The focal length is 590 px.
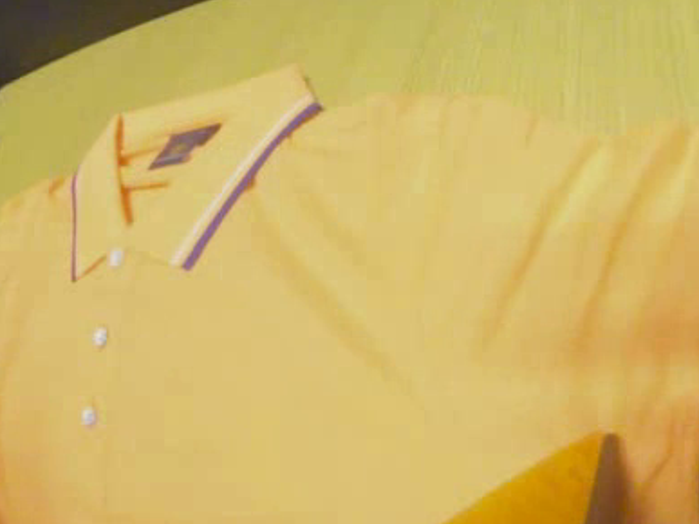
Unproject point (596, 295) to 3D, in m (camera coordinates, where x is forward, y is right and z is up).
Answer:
(0.157, 0.071, -0.012)

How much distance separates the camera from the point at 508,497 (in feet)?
0.37

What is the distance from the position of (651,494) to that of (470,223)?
11.5cm

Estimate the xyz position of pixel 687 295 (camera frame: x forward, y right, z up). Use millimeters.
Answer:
(142, 93, -12)

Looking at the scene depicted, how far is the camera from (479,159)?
211 mm

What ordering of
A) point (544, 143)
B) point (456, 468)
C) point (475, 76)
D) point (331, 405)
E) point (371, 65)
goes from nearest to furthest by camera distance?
point (456, 468), point (331, 405), point (544, 143), point (475, 76), point (371, 65)

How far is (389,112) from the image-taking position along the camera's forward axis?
24.9 cm

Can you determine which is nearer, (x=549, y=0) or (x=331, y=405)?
(x=331, y=405)

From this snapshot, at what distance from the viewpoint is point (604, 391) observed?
142mm

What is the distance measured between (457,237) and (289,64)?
19.4 cm

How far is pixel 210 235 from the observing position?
24.9cm

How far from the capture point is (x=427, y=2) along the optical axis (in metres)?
0.31

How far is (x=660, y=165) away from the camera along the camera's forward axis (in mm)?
167

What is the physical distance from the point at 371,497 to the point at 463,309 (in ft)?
0.23

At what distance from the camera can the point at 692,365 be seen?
0.13m

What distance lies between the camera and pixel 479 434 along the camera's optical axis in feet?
0.50

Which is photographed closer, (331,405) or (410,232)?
(331,405)

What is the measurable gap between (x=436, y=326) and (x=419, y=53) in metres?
0.17

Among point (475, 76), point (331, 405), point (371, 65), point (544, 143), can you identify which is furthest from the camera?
point (371, 65)

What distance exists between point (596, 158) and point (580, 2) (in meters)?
0.13

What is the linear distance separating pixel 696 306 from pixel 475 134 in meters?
0.12

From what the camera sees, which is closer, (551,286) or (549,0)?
(551,286)

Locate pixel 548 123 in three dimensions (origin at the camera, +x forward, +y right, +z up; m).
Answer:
(0.206, 0.074, 0.060)
